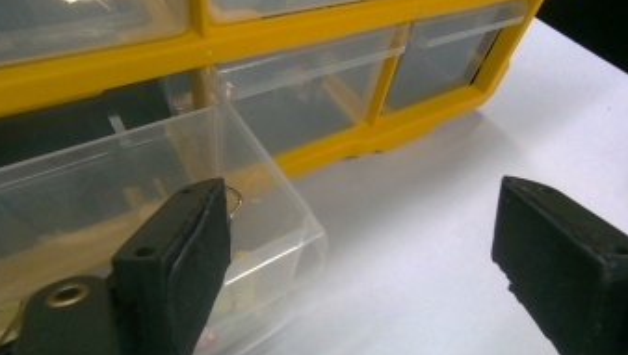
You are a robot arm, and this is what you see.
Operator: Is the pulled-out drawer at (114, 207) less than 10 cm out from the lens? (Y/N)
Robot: N.
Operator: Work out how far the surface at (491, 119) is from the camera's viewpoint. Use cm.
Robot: It's roughly 35.8 cm from the lens.
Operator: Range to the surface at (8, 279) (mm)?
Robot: Around 180 mm.
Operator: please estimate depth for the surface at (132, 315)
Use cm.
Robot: It's about 6.8 cm away.
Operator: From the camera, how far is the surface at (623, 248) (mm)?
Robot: About 67 mm.
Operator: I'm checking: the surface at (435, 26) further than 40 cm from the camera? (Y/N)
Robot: N.
